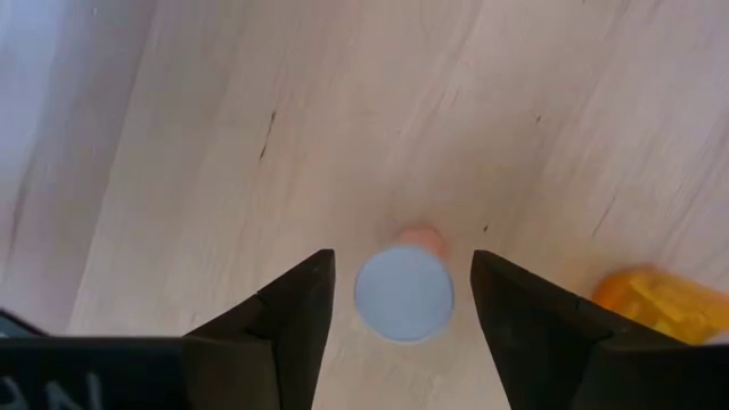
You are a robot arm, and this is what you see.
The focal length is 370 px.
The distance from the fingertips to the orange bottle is 10.0 cm.
